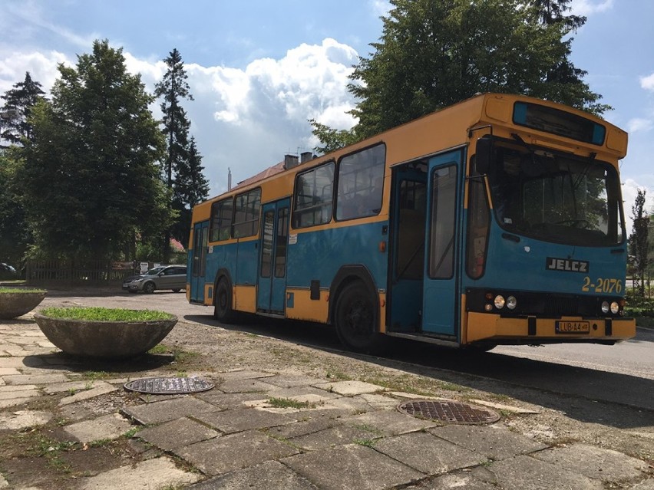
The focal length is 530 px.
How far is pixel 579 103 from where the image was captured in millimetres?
21016

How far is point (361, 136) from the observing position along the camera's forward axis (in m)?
21.7

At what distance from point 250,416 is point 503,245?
3554mm

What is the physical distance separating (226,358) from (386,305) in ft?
7.76

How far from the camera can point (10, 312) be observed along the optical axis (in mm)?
11281

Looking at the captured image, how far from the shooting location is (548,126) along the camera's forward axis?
667 centimetres

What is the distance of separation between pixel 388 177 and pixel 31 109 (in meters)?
30.3

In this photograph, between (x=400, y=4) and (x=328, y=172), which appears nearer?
(x=328, y=172)

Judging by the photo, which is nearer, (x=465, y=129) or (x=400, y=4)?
(x=465, y=129)

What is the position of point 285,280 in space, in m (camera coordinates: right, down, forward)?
(-0.84, 0.71, 10.61)

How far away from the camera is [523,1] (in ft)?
69.3

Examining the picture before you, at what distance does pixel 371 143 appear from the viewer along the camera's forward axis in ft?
27.7

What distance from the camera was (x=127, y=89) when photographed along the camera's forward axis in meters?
32.8

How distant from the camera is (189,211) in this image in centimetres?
4819

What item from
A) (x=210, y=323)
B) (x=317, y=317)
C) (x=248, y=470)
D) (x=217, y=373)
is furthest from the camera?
(x=210, y=323)

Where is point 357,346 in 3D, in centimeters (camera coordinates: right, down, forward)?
(48, 160, 838)

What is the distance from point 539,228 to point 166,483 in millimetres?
5065

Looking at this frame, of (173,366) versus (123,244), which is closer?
(173,366)

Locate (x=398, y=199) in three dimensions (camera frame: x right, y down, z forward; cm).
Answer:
(105, -67, 779)

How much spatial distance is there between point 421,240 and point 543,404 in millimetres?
3216

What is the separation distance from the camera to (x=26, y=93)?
160ft

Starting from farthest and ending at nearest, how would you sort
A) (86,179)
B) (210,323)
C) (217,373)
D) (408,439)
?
(86,179)
(210,323)
(217,373)
(408,439)

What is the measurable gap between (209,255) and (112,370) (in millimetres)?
8799
